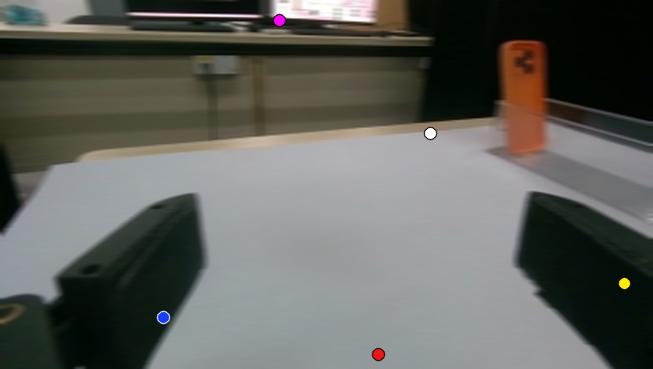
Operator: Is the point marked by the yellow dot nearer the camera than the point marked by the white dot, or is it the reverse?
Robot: the point marked by the yellow dot
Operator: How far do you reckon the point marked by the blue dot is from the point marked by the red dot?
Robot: 14.5 cm
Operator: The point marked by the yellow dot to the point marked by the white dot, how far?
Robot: 50.9 cm
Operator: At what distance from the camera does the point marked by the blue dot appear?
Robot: 7.2 cm
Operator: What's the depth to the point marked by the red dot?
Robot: 18.5 cm
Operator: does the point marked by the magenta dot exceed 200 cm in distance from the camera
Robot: no
